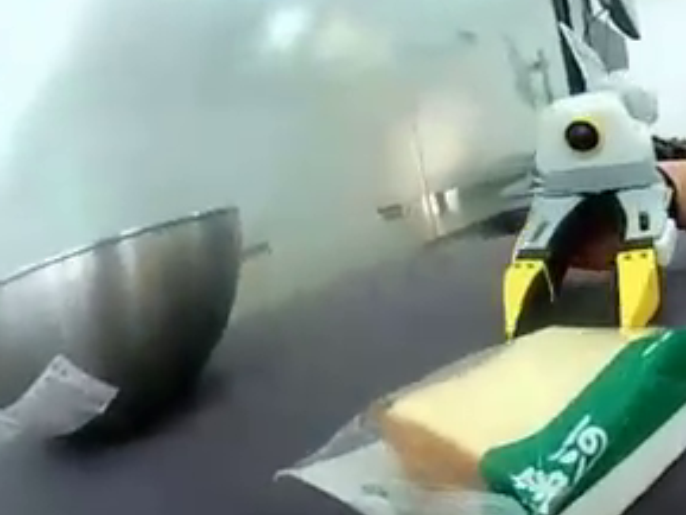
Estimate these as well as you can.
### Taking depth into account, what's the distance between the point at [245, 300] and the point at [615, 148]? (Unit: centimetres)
It comes to 53.5 centimetres.

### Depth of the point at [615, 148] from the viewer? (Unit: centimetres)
Around 27.7 centimetres.

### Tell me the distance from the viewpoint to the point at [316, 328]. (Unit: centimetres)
Somewhere near 48.3 centimetres.

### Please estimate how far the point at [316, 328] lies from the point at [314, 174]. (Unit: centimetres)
41.3 centimetres or so.

